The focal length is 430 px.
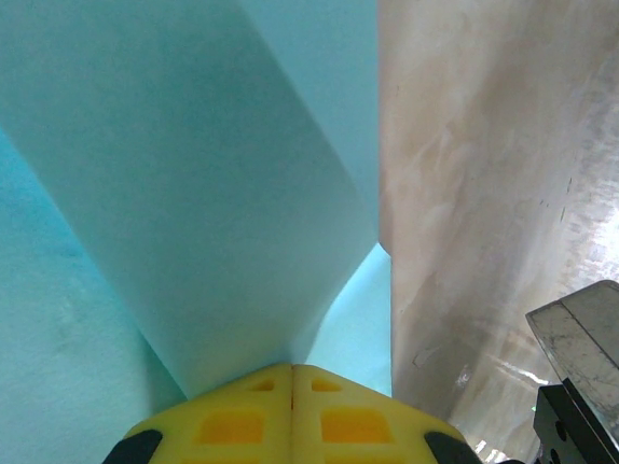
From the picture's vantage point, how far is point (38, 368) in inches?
2.23

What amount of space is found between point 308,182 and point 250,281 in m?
0.023

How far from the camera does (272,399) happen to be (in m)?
0.074

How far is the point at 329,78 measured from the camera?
8.0cm

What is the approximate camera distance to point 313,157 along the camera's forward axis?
8.3cm

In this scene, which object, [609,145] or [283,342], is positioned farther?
[609,145]

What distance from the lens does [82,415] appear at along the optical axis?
0.063 meters

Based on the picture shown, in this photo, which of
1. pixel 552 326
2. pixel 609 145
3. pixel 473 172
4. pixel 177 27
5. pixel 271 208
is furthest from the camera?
pixel 609 145

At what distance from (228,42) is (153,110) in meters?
0.016

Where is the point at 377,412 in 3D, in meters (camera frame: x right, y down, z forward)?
(0.011, 0.030, 0.071)

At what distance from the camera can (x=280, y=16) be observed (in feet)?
0.227

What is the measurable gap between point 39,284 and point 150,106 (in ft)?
0.094

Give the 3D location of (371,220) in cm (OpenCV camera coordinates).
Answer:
(1.4, -0.3, 10.1)

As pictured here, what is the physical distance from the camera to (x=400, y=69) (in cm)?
9.4

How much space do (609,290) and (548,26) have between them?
88 millimetres

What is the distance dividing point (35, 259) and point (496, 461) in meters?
0.268

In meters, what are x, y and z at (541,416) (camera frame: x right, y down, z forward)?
(0.087, 0.069, 0.161)

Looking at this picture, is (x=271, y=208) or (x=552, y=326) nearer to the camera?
(x=271, y=208)

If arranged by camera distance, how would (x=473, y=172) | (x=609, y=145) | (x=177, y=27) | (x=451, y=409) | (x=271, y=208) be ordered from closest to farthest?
(x=177, y=27) → (x=271, y=208) → (x=473, y=172) → (x=451, y=409) → (x=609, y=145)

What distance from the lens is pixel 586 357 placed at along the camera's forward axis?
9.9 centimetres

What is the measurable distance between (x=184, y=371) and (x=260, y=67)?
0.055m

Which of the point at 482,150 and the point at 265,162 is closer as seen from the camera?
the point at 265,162

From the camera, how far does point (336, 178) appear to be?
8.9 cm
